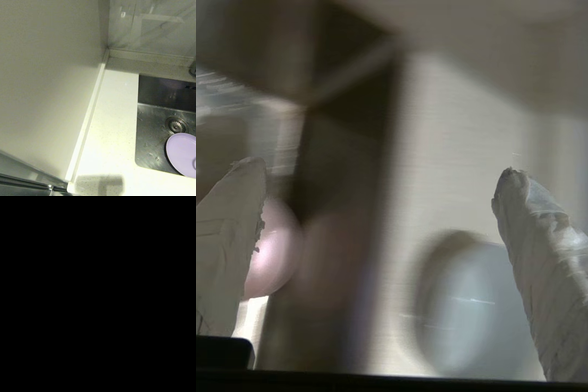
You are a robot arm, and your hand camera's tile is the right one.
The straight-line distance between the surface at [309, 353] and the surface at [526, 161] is 0.296 meters.
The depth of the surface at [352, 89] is 0.366 meters.
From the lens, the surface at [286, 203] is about 0.438 meters away.
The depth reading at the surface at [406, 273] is 0.286 meters.
